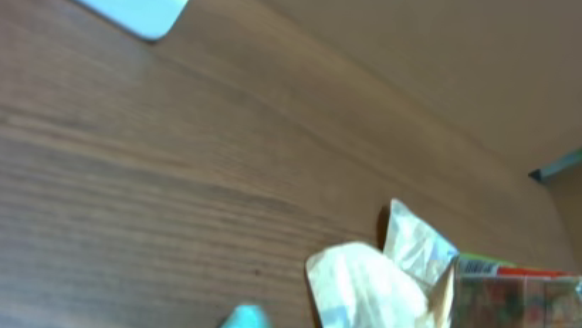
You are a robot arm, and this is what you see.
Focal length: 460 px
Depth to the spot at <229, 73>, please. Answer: 422 mm
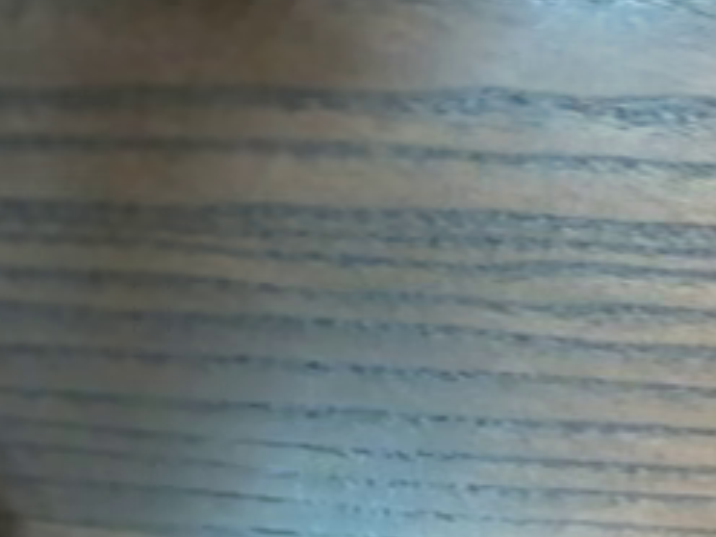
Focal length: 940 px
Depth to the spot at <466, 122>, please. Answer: 138 mm
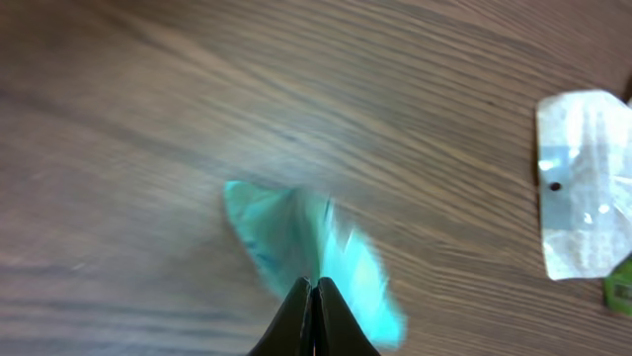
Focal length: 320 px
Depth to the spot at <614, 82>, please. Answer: 304 mm
